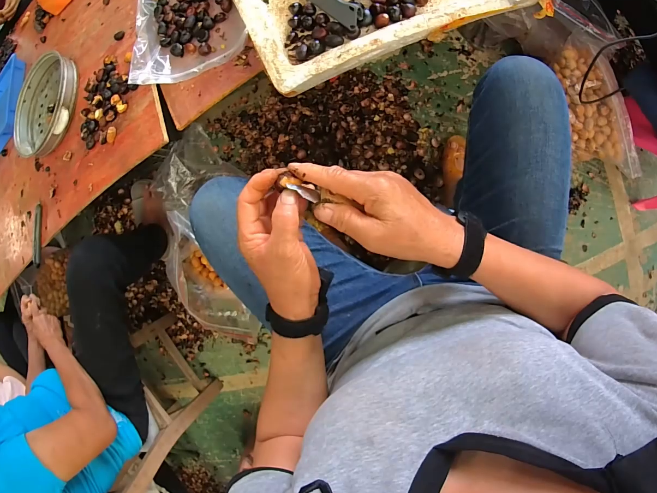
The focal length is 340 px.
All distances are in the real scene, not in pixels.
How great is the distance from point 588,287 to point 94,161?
30.36 inches

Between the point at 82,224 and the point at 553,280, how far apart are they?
1.409 metres

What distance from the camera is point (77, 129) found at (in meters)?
0.504

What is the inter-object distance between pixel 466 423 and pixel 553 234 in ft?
0.935

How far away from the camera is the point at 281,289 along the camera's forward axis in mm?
306

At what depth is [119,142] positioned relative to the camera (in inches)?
18.82

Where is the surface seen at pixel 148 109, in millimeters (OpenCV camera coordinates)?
(-299, -219, 461)

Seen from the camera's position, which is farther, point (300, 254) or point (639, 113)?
point (639, 113)

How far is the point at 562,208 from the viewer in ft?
1.151

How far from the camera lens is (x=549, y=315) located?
0.291m

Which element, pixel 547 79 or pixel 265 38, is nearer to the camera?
pixel 547 79

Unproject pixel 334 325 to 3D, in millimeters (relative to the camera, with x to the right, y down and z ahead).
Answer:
(7, 108, 455)

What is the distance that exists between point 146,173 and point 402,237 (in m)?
0.895

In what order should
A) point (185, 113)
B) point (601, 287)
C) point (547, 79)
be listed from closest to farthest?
point (601, 287) → point (547, 79) → point (185, 113)

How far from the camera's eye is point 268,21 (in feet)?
1.348

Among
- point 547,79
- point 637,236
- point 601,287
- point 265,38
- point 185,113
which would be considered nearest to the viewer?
point 601,287

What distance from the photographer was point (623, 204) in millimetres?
679

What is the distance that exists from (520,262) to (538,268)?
0.079ft

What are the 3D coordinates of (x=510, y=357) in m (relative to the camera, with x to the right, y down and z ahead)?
(0.136, 0.085, 0.217)

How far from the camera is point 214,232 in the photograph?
448mm

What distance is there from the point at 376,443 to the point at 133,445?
0.681m

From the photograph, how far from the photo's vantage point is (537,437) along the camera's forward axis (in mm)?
165

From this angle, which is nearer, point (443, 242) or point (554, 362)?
point (554, 362)
